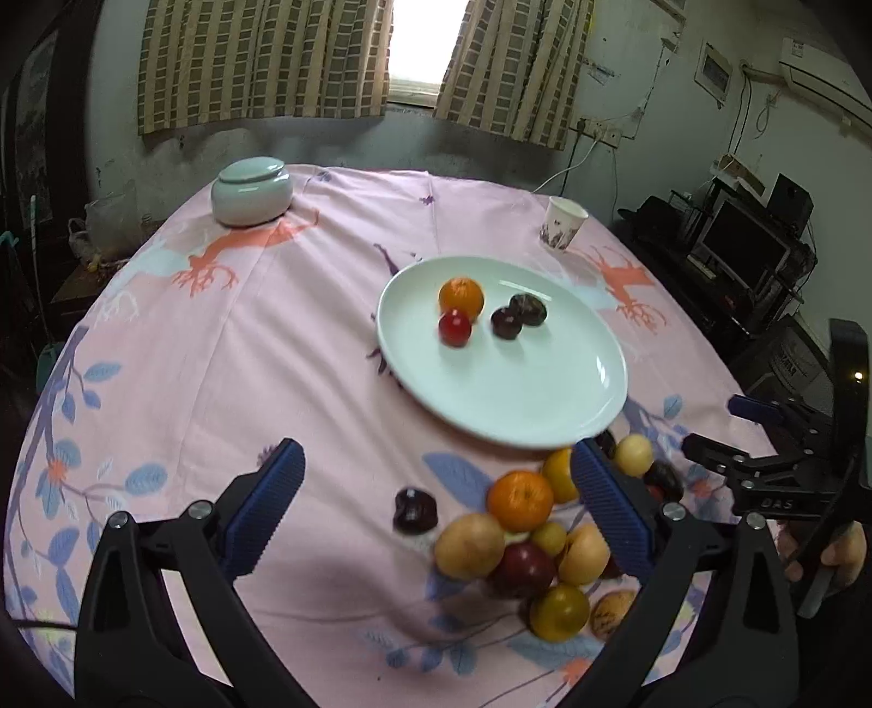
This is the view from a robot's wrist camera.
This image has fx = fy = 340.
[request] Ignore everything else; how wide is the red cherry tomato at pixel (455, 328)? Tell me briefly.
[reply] 3.1 cm
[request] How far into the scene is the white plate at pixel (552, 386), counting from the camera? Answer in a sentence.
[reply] The white plate at pixel (552, 386) sits about 30.6 cm away.
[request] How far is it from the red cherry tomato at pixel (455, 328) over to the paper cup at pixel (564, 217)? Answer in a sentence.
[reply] I get 32.0 cm.
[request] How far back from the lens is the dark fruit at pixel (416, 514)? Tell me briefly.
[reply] Depth: 18.7 cm.
